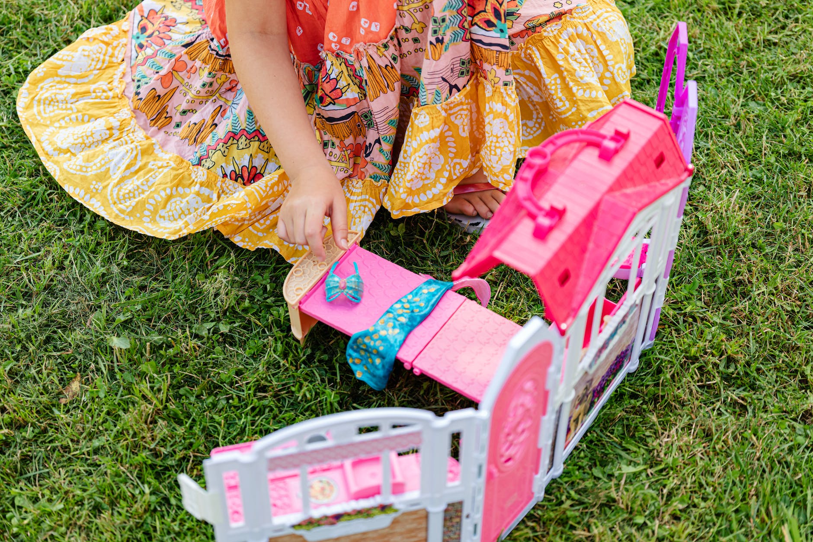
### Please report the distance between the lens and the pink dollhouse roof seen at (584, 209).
approximately 45 inches

